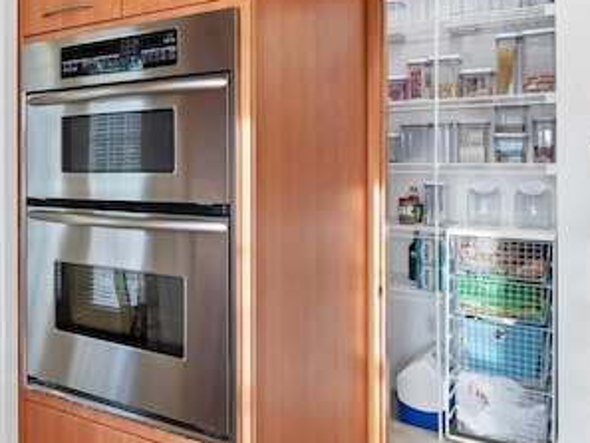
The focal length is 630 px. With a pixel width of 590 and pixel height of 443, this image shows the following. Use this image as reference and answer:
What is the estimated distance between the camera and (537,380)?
3.18 meters

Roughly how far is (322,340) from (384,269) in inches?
19.3

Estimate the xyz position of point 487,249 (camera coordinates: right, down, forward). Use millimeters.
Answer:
(861, 113, 3160)

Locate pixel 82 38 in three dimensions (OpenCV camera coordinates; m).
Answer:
(-0.56, -0.48, 1.54)

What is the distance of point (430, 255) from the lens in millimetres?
3440

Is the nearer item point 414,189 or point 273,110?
point 273,110

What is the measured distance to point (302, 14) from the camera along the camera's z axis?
163 centimetres

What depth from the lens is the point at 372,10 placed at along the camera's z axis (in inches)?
84.6

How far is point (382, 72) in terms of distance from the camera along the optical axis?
217 centimetres

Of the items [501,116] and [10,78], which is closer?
[10,78]

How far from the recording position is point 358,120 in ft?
6.95

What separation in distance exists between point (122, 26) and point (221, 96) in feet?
1.15

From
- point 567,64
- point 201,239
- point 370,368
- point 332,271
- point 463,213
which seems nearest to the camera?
point 201,239

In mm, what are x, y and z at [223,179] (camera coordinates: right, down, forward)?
(-165, -96, 1410)

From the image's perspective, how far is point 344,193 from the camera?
1998 millimetres

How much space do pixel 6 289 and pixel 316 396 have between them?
3.01 feet

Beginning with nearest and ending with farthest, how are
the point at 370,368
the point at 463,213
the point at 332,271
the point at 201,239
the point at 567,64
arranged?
the point at 201,239
the point at 332,271
the point at 370,368
the point at 567,64
the point at 463,213

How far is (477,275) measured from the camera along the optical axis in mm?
3174

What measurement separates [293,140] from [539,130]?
2026 mm

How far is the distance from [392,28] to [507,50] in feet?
1.81

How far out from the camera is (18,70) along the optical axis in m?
1.67

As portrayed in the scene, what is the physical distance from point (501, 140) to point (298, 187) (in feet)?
6.41

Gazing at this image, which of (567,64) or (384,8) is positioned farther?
(567,64)
